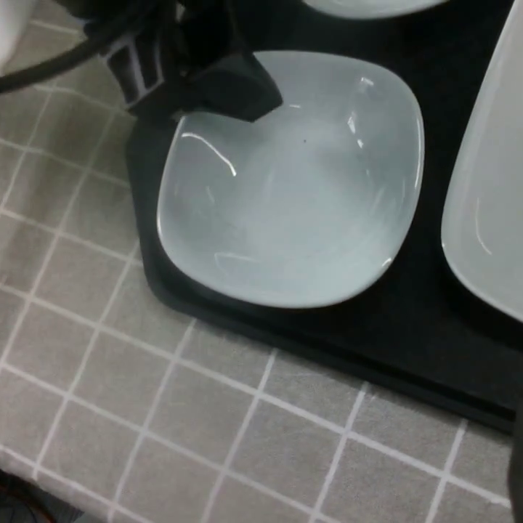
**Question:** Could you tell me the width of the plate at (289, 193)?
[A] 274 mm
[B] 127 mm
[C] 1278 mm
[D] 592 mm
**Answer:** B

